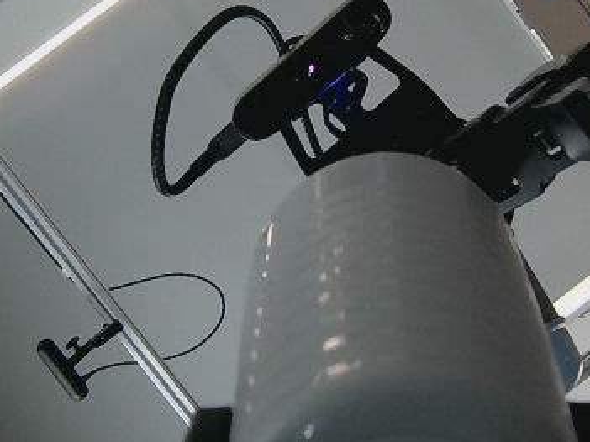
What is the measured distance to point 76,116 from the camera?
2.342 meters

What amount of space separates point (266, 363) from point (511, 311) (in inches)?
1.89

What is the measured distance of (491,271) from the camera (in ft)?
0.524

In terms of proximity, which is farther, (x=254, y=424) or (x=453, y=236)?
(x=453, y=236)

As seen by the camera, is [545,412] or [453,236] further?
[453,236]

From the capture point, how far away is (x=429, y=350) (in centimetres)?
13.3

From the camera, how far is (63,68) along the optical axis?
231.8 centimetres

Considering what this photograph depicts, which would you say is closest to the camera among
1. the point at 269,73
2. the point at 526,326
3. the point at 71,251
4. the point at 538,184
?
the point at 526,326

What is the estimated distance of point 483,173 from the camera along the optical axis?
31.8 centimetres

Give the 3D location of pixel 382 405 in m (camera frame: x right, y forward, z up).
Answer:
(0.014, 0.126, -0.029)

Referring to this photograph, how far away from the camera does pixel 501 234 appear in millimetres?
180

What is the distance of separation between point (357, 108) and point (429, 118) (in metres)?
0.034

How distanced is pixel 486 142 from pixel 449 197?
146mm

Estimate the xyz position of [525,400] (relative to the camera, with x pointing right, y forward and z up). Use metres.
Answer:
(0.038, 0.129, -0.030)

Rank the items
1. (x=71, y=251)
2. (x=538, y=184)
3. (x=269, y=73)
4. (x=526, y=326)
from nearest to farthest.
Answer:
(x=526, y=326), (x=538, y=184), (x=269, y=73), (x=71, y=251)

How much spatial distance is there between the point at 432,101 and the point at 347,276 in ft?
0.727

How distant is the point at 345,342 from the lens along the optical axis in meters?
0.139

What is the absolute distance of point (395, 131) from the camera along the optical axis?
0.357 metres

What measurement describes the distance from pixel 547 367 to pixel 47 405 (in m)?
2.455

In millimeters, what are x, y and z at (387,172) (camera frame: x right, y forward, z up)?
(23, 189, 12)

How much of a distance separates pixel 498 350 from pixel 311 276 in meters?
0.042

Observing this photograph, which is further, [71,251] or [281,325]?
[71,251]

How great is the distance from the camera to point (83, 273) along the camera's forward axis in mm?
1475
